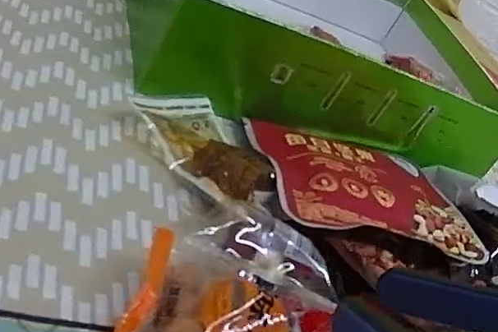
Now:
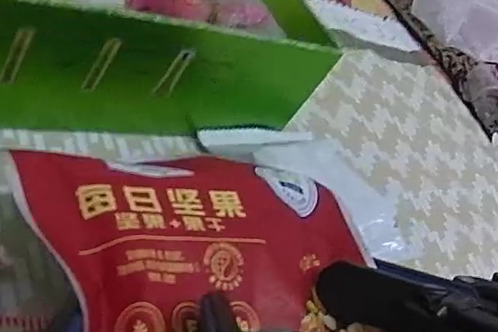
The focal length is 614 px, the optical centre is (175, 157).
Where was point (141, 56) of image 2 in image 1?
[404, 106]
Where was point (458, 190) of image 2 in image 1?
out of view
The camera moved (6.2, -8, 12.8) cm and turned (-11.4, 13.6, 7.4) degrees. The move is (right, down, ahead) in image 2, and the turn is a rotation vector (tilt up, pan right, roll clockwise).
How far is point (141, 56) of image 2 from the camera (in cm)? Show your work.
Match in image 1: (404, 106)
Lens distortion: too large to triangulate
Depth by eye ~ 25.4 cm
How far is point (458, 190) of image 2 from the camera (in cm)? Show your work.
Match in image 1: out of view, so can't triangulate
Depth by eye ~ 43.2 cm
